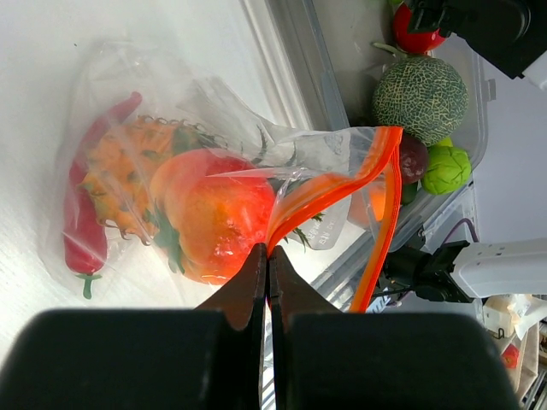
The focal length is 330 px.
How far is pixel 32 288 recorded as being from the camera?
287 mm

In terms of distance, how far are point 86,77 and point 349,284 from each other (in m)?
0.453

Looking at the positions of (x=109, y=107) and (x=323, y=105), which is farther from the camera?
(x=323, y=105)

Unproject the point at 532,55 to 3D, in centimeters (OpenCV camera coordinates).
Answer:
(18.0, -10.6, 23.0)

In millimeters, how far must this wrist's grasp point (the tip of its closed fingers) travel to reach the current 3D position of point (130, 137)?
215

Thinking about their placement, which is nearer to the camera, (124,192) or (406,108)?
(124,192)

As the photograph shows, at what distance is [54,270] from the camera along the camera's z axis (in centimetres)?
29.4

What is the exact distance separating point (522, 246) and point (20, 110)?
52.9cm

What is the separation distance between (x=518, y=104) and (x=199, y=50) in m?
0.564

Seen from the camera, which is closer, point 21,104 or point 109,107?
point 21,104

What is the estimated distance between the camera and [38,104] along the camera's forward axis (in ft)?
0.877

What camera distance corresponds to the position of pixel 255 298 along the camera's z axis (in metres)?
0.086

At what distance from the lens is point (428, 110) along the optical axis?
415 mm

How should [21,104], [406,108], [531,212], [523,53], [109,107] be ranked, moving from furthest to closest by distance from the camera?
[531,212]
[406,108]
[109,107]
[21,104]
[523,53]

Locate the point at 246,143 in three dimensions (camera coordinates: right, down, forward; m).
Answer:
(-0.030, -0.068, 0.351)

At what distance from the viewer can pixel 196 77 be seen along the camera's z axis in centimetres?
33.9

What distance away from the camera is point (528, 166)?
631 mm

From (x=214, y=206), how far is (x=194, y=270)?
43 mm

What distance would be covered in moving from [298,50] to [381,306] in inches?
18.05

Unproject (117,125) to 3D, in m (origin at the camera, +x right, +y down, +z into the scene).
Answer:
(-0.144, -0.075, 0.303)

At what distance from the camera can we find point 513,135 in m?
0.618

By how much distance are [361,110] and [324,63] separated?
3.80 inches

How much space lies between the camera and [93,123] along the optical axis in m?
0.292

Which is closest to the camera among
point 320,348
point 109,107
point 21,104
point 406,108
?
point 320,348

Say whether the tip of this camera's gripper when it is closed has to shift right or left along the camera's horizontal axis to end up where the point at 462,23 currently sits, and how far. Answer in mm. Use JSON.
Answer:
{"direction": "right", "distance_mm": 143}

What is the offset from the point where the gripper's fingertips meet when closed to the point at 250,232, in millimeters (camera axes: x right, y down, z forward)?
(-11, -6, 34)

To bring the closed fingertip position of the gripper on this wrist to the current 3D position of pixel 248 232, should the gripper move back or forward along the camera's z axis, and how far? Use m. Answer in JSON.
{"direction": "forward", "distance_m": 0.034}
